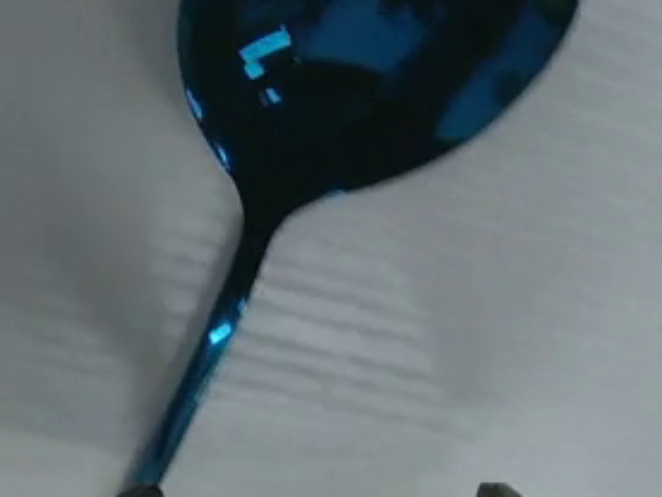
Query: At what distance from the camera does the surface at (152, 150) appear in centimeters? A rough figure will do.
Result: 12 cm.
Query: Is the surface at (560, 375) nearer to the camera than the surface at (600, 49), or the other way round?
Result: The surface at (600, 49).
Query: From the camera, how far is the surface at (389, 73) in centimeters? A rough figure will do.
Result: 12 cm.
Query: What's the z-distance of the blue spoon at (375, 8) from the camera in centimeters? A rough figure will do.
Result: 11 cm.
Query: Distance between the blue spoon at (375, 8) and the surface at (560, 375) please
Answer in centimeters. A rough figure will do.
Result: 7 cm.
Query: What's the camera's distance to the surface at (219, 481) in centimeters? A rough figure will do.
Result: 16 cm.
Query: Distance of the surface at (154, 306) from the lens in centimeters? A rough figure will do.
Result: 14 cm.
